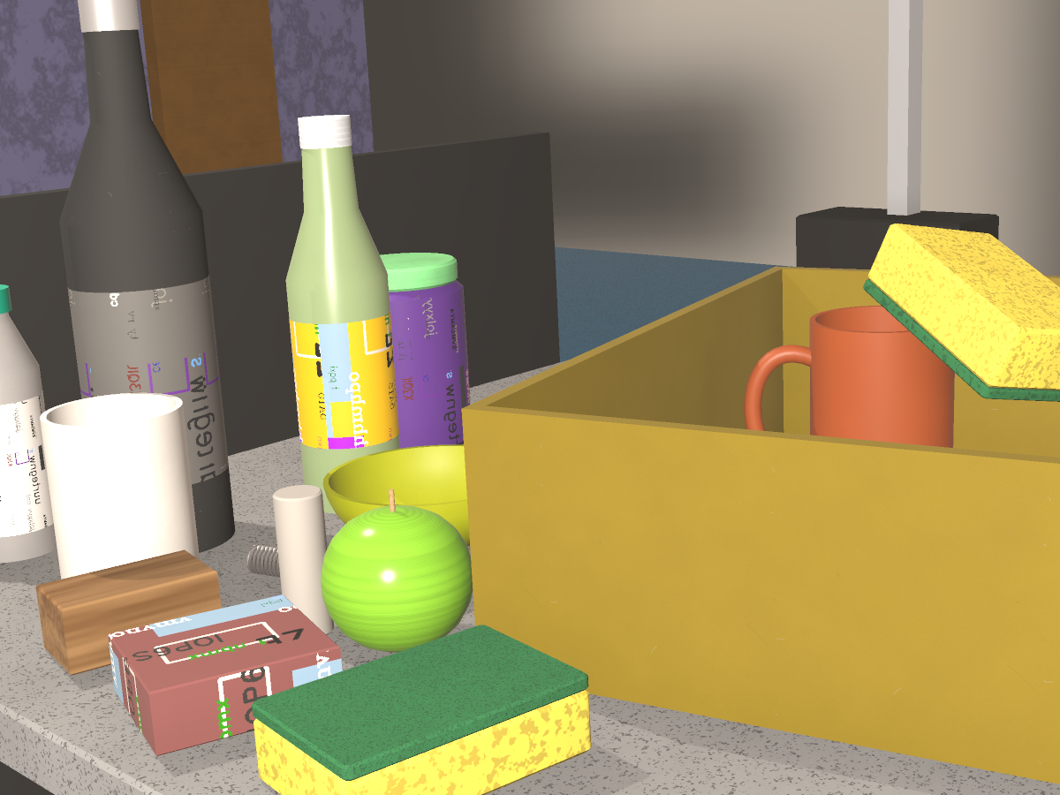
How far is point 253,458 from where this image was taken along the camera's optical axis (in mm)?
1008

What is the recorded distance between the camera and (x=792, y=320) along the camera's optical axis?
938mm

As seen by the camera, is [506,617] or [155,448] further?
[155,448]

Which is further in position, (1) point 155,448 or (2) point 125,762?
(1) point 155,448

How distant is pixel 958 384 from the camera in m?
0.896

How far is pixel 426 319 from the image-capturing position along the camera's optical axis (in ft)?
3.166

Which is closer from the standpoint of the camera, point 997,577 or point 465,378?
point 997,577

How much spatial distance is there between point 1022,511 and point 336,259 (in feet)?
1.486

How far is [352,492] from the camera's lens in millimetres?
844

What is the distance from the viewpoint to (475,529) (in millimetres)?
634

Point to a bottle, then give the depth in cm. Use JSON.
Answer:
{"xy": [142, 262], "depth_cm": 78.0}

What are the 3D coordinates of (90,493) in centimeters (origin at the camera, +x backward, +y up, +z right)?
(-71.7, -4.6, -21.3)

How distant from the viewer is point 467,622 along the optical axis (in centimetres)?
70.8

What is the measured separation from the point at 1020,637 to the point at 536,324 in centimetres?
104.9

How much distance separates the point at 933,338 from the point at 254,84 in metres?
3.108

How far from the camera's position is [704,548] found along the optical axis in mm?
582

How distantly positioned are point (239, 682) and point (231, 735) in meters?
0.023

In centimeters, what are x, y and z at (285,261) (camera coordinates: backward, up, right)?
(-130.5, 12.0, -21.5)
